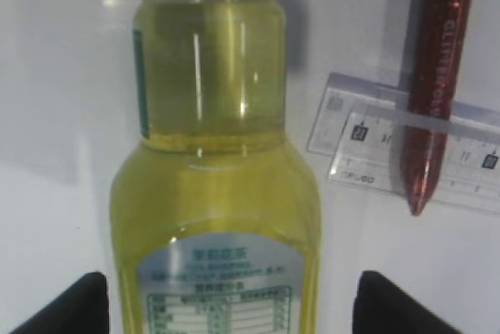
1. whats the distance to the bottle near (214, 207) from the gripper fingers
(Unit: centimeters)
2.8
